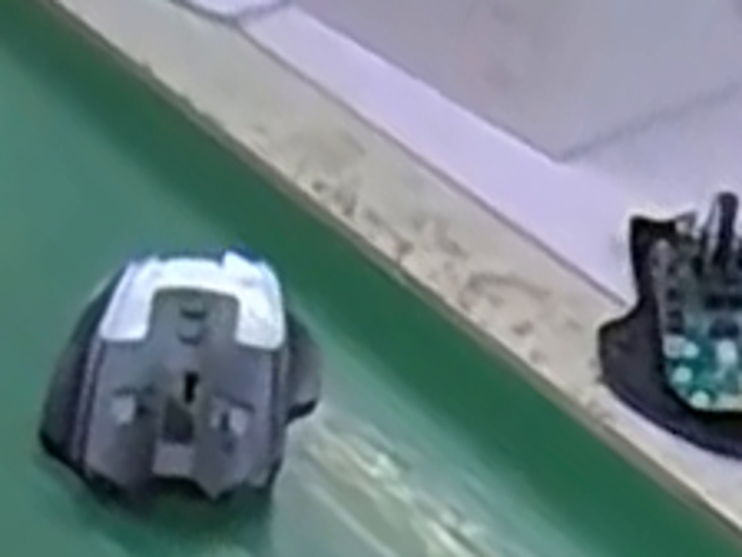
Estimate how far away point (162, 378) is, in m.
0.574
